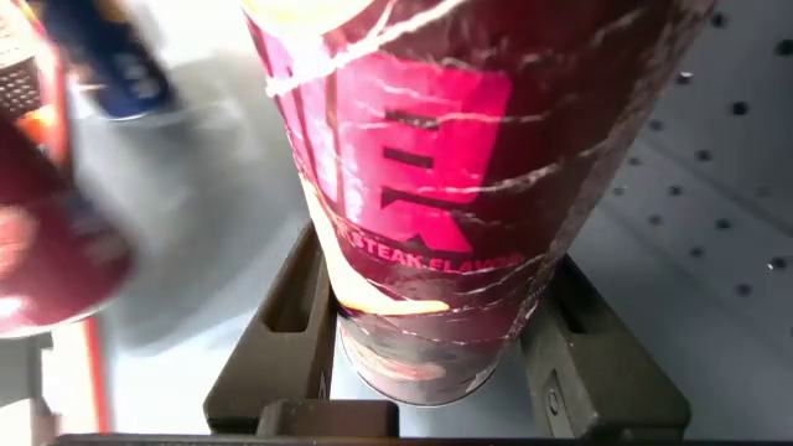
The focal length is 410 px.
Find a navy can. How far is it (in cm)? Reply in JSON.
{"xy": [117, 72], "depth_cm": 31.2}
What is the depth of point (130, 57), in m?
0.313
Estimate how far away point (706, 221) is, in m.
0.191
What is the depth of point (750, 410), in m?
0.182
